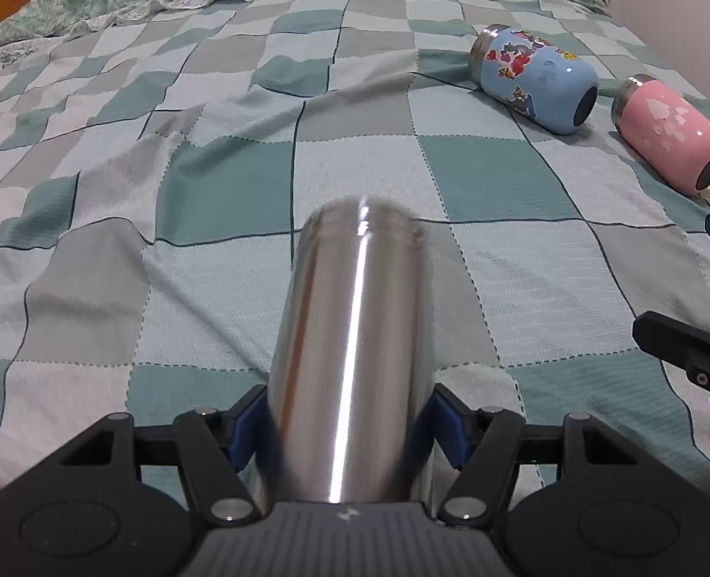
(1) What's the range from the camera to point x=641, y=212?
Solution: 10 in
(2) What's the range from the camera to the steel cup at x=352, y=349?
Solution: 5 in
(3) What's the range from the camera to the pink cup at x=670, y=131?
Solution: 10 in
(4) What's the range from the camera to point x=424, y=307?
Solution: 6 in
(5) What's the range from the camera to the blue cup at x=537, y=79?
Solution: 11 in
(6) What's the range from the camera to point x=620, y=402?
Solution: 6 in
